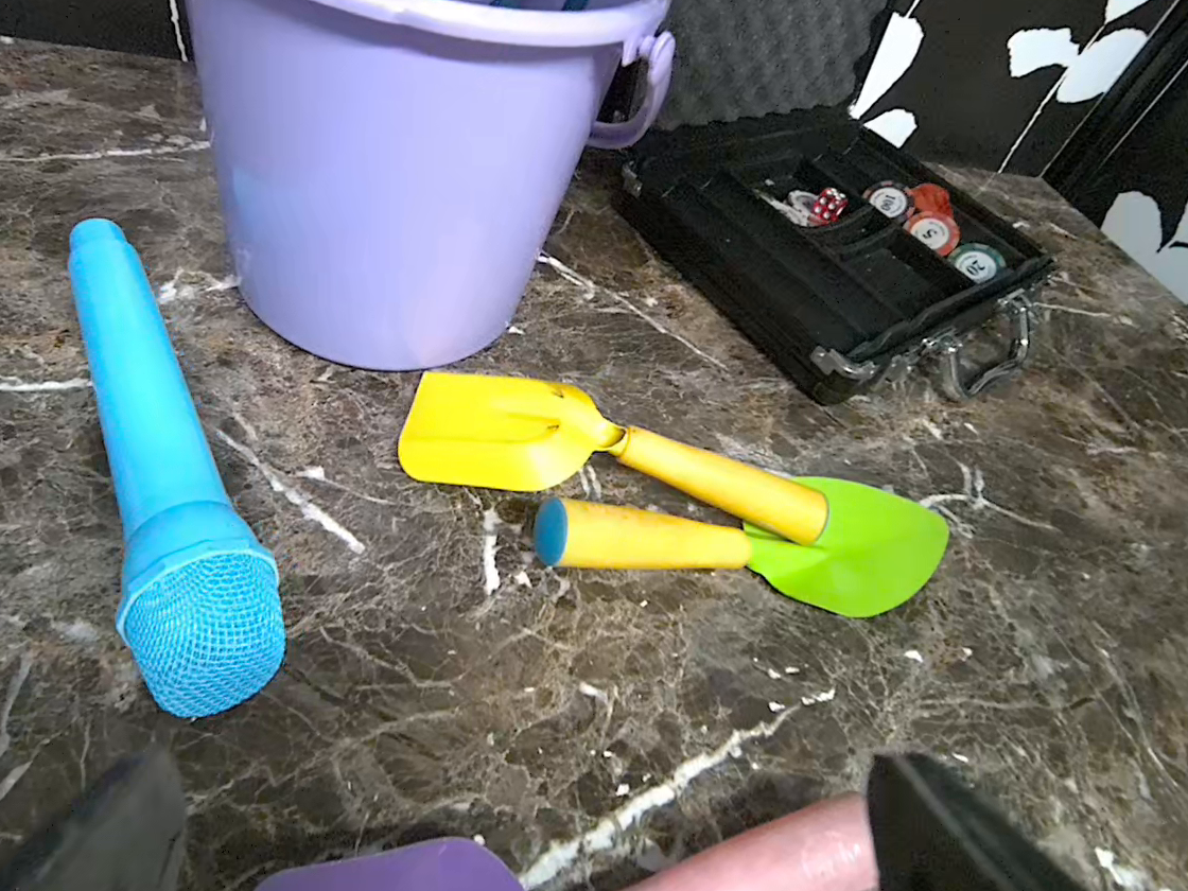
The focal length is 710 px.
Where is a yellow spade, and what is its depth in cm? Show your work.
Position in the image: (491, 433)
Endpoints: (407, 418), (807, 485)
Apparent size = √((807 − 407)² + (485 − 418)²) = 406 px
Actual size ≈ 18.9 cm
Depth = focal length × actual size ÷ apparent size = 710 × 18.9 ÷ 406 = 33.1 cm
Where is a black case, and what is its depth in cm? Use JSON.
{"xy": [845, 300], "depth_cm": 46.7}
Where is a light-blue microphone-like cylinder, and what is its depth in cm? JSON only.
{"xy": [202, 614], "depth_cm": 21.3}
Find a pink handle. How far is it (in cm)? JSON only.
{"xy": [782, 870], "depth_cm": 22.1}
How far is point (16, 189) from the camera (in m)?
0.382
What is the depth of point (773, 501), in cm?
32.7
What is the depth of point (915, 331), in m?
0.432
